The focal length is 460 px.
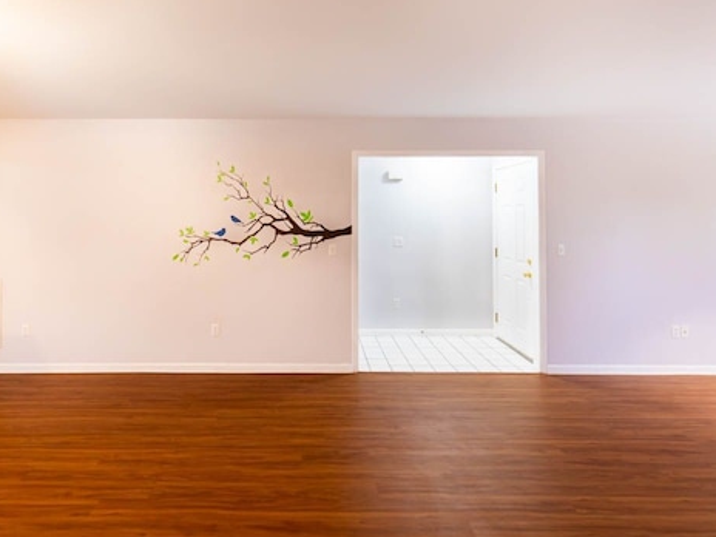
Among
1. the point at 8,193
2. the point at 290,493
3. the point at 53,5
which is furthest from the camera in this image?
the point at 8,193

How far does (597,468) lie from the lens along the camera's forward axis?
9.32 ft

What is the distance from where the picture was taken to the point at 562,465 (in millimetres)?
2855

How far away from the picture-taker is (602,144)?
14.9ft

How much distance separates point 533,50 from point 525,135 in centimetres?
184

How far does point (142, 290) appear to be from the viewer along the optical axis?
4186 mm

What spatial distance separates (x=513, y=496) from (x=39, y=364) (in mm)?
4144

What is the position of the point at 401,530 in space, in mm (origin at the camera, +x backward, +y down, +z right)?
(-2166, 1183, 186)

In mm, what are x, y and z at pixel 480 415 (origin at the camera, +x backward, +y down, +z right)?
(-3549, 1078, 879)

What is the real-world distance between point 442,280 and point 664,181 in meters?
2.57

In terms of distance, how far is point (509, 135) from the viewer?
4.49m

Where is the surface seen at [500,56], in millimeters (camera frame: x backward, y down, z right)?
(-2825, -1285, 845)

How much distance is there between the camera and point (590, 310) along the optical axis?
4635 millimetres

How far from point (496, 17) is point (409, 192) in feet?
12.6

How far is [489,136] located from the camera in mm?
4480

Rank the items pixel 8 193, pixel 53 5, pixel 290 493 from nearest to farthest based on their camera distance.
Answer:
pixel 53 5, pixel 290 493, pixel 8 193

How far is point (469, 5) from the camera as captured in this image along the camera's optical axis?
2166 millimetres

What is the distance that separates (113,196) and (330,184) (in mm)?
2091

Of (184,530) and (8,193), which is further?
(8,193)

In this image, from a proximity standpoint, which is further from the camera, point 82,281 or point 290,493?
point 82,281

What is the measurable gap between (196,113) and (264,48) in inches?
65.7

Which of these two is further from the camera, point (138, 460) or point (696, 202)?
point (696, 202)

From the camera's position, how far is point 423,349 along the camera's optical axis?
547 cm
